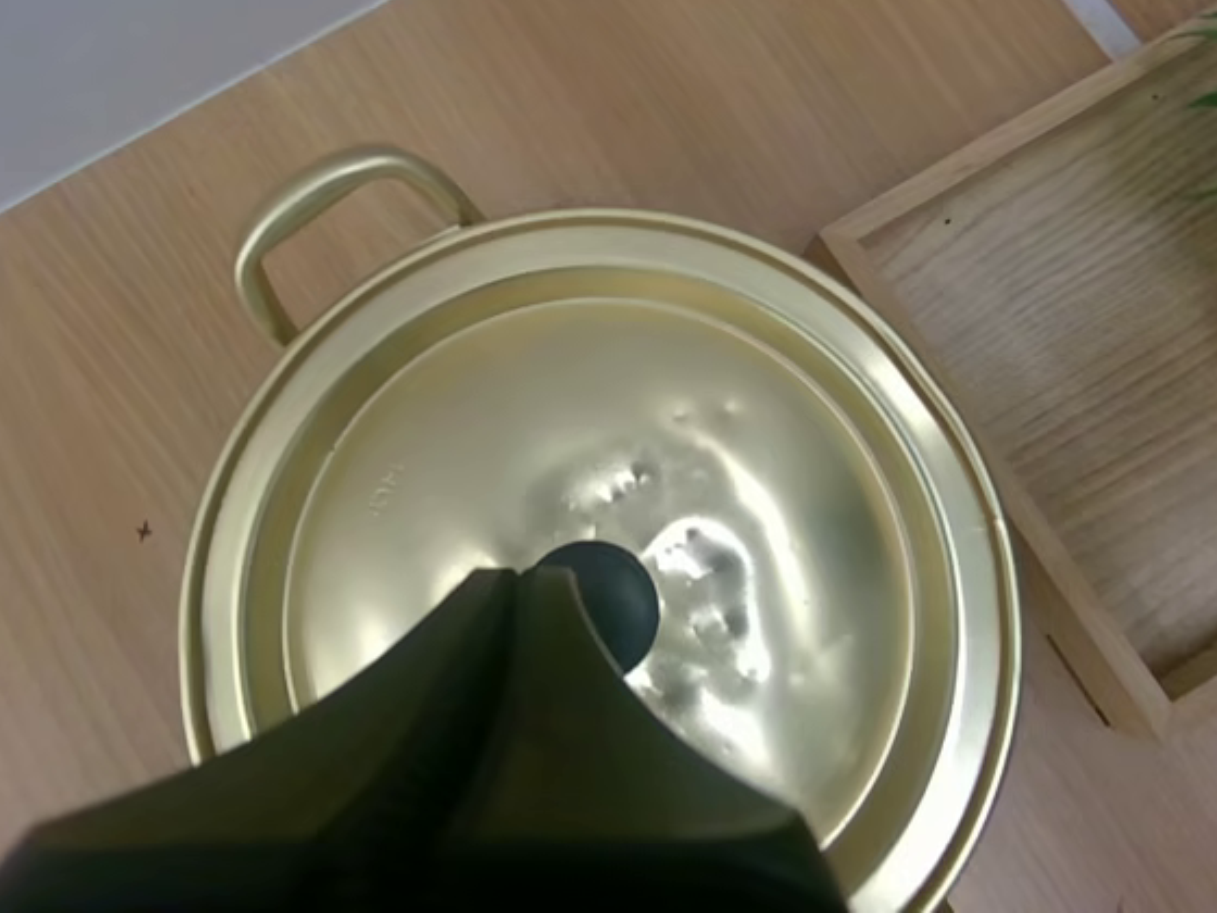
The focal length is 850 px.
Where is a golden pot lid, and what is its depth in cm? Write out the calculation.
Pixel: (650, 385)
Edge pixels: (230, 439), (1016, 621)
Size in the image = √((1016 − 230)² + (621 − 439)²) = 807 px
Physical size ≈ 16.7 cm
Distance from the camera = focal length × physical size ÷ size in the image = 850 × 16.7 ÷ 807 = 17.6 cm
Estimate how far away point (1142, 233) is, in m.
0.25
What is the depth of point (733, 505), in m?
0.18
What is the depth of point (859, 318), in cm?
18.1
